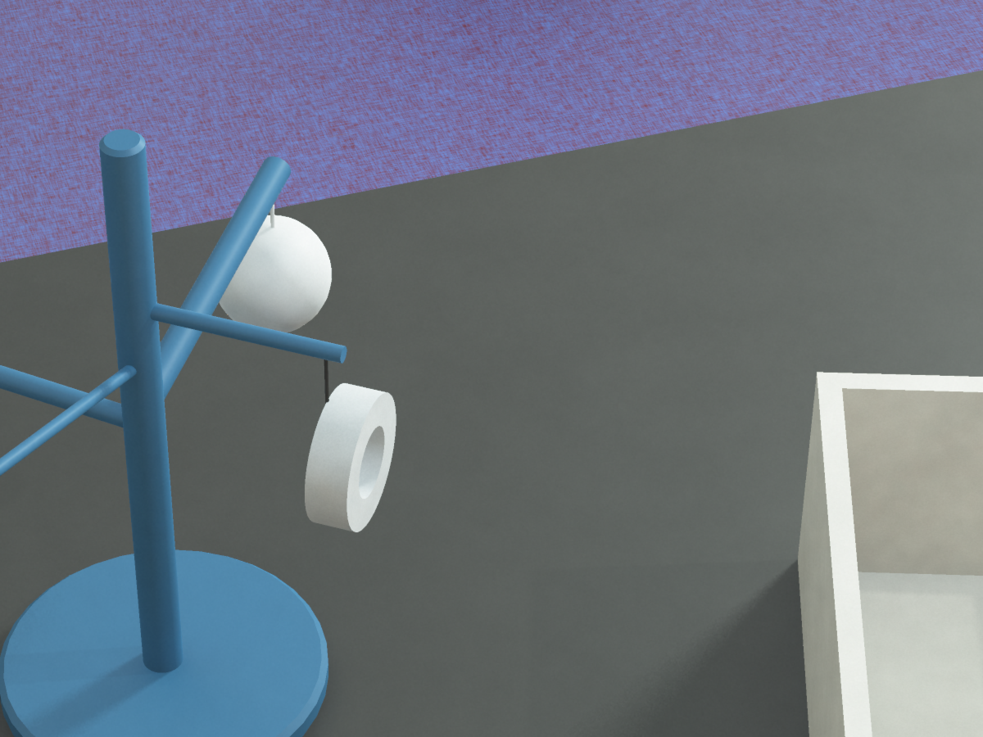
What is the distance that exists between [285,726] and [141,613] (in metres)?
0.084

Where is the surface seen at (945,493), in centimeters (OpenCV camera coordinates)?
(21.6, 6.0, 148.6)

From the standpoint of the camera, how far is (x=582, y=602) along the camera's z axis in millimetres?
1507

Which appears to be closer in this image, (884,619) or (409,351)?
(884,619)

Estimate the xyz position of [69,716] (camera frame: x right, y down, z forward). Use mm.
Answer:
(-193, 159, 1426)

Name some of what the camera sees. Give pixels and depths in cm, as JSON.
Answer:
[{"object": "ball", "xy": [280, 278], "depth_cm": 145.6}]

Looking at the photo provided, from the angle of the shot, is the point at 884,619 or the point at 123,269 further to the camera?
the point at 884,619

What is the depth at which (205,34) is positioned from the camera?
11.336 ft

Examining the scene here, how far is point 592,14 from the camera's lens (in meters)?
3.495

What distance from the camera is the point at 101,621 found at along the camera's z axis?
57.99 inches

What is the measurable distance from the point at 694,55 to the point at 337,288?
1.797 meters

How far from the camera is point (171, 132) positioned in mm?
3313

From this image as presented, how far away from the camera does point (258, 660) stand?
1455 mm

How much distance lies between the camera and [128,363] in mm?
1328

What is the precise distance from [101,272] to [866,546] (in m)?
0.459

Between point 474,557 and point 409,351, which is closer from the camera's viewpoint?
point 474,557

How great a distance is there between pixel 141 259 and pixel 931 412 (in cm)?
39.1

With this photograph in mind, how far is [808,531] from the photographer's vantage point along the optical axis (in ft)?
4.833
